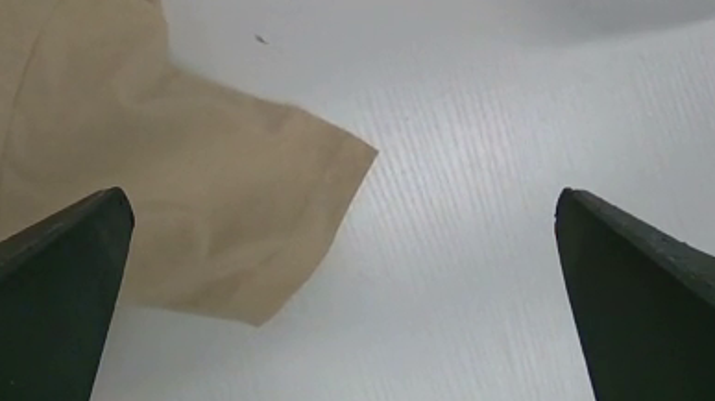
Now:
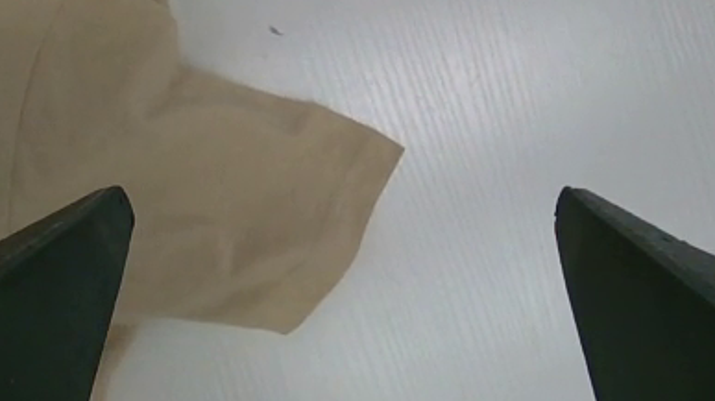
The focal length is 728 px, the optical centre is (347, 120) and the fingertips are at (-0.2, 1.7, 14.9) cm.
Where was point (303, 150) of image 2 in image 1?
[282, 148]
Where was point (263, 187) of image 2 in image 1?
[241, 179]
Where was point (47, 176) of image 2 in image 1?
[36, 147]
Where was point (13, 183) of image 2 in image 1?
[5, 151]
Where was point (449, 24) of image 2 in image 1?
[429, 54]
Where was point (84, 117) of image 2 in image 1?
[75, 97]
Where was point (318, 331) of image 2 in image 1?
[291, 326]
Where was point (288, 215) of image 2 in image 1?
[264, 208]
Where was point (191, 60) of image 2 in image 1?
[181, 62]
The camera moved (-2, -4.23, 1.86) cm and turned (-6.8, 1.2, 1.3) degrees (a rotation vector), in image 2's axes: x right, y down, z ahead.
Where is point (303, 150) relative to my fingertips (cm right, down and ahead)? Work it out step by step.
Same point in image 1: (282, 148)
Lens distortion: small
Without the rotation = (282, 148) rotated by (6.8, -1.2, -1.3) degrees = (266, 63)
Parallax in y = 63 - 150 = -87 px
Pixels from centre = 63 - 120 = -57 px
Depth = (focal length * move down - pixels from centre * move ahead) / parallax = (728 * (-4.23) - (-57) * 1.86) / (-87) = (-3079.44 - (-106.02)) / (-87) = -2973.42 / (-87) = 34.2 cm
Right of the camera = (x - centre x) * depth / focal length = (303 - 347) * 34.2 / 728 = -2.1 cm
Down from the camera = (y - centre y) * depth / focal length = (150 - 120) * 34.2 / 728 = 1.4 cm
Offset = (right, down, depth) - fingertips = (-2.1, 1.4, 34.2) - (-0.2, 1.7, 14.9) = (-1.9, -0.3, 19.3) cm
Between the fingers? no
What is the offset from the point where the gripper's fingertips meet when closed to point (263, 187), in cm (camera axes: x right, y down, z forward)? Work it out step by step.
Same point in image 1: (241, 179)
Lens distortion: small
Without the rotation = (241, 179) rotated by (6.8, -1.2, -1.3) degrees = (226, 95)
Parallax in y = 95 - 187 = -92 px
Pixels from centre = 95 - 120 = -25 px
Depth = (focal length * move down - pixels from centre * move ahead) / parallax = (728 * (-4.23) - (-25) * 1.86) / (-92) = (-3079.44 - (-46.5)) / (-92) = -3032.94 / (-92) = 33.0 cm
Right of the camera = (x - centre x) * depth / focal length = (263 - 347) * 33.0 / 728 = -3.8 cm
Down from the camera = (y - centre y) * depth / focal length = (187 - 120) * 33.0 / 728 = 3.0 cm
Offset = (right, down, depth) - fingertips = (-3.8, 3.0, 33.0) - (-0.2, 1.7, 14.9) = (-3.6, 1.3, 18.1) cm
Between the fingers? no
